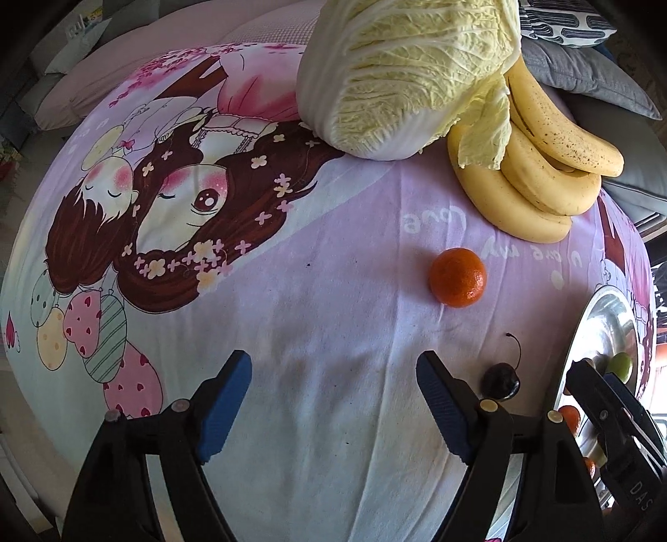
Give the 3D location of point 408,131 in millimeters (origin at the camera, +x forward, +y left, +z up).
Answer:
(124, -44, 90)

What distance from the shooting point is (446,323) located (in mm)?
157

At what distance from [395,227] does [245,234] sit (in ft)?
0.332

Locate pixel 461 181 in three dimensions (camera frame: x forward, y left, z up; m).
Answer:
(0.163, -0.097, 0.078)

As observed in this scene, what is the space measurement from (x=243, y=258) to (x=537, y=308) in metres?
0.229

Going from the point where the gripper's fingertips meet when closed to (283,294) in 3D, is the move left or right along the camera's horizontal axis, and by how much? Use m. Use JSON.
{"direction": "left", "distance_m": 0.030}

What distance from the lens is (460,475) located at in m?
0.130

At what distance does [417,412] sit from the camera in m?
0.143

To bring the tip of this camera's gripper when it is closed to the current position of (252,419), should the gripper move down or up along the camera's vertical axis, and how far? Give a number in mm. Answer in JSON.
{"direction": "down", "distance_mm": 47}

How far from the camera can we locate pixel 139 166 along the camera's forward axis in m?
0.167

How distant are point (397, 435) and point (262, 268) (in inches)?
5.40

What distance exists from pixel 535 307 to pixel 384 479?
6.80 inches

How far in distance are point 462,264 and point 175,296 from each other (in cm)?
18.6

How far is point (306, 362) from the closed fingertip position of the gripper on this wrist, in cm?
2.5

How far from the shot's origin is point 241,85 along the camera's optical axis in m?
0.200

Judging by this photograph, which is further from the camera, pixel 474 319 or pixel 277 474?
pixel 474 319

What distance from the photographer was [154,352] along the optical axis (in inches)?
5.58

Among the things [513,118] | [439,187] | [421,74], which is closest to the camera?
[421,74]

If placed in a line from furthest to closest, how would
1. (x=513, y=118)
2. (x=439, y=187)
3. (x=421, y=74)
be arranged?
(x=439, y=187), (x=513, y=118), (x=421, y=74)

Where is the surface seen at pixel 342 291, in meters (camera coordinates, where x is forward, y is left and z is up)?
(0.157, -0.006, -0.003)

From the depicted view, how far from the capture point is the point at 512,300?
16.1cm

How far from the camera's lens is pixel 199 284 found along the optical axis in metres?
0.154

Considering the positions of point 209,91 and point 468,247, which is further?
point 209,91

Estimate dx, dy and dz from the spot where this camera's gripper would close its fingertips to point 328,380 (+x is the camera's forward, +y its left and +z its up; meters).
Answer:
(0.015, 0.002, -0.021)

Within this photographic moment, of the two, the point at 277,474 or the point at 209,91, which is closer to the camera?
the point at 277,474

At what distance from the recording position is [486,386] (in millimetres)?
139

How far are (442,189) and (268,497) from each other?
0.256 metres
